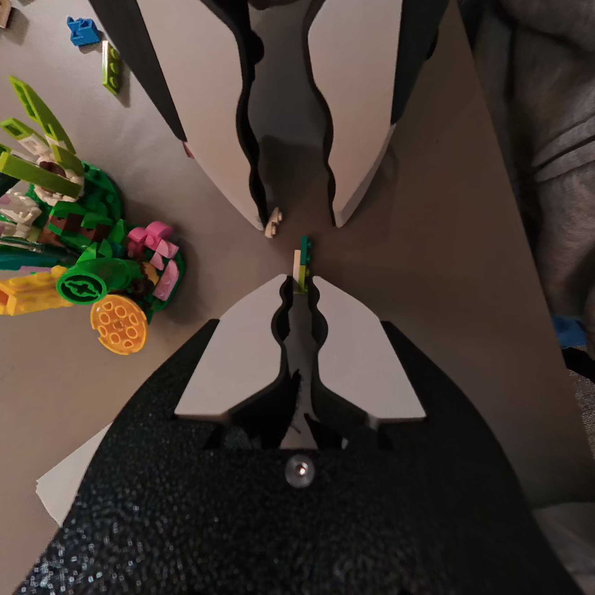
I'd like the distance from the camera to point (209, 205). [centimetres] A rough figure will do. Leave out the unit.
15

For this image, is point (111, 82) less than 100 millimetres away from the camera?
Nope

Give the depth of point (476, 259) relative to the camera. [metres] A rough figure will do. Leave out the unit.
0.14

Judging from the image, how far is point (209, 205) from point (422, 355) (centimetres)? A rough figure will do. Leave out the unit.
14

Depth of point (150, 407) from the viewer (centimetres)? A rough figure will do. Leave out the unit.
6

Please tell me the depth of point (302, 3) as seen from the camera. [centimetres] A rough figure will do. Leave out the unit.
14

